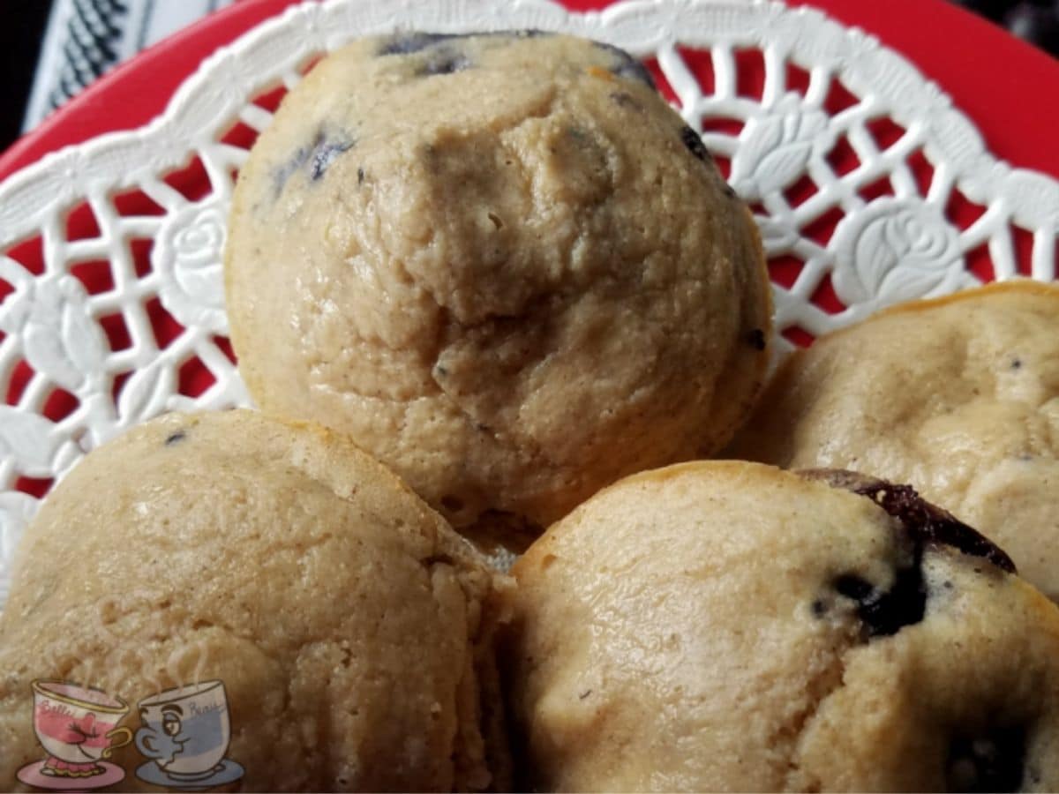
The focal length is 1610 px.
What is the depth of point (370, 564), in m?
0.170
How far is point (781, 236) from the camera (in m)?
0.250
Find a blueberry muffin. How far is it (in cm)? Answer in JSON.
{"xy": [497, 269], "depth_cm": 19.1}
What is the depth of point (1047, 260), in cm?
24.2
